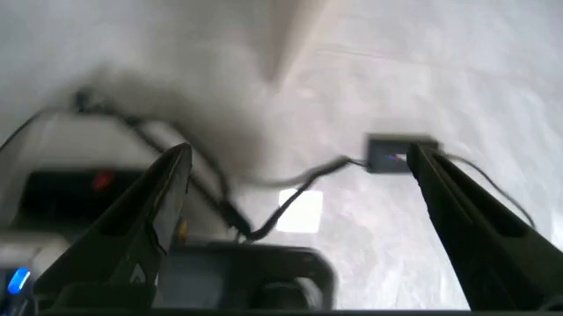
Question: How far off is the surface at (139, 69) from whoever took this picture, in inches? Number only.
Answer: 30.7

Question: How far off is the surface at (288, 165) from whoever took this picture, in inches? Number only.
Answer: 32.9

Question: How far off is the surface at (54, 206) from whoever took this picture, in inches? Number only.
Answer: 21.8

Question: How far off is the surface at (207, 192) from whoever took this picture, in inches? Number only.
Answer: 22.8

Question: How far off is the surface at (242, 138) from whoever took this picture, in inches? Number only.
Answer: 32.2

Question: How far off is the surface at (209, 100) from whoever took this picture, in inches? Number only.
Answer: 31.5

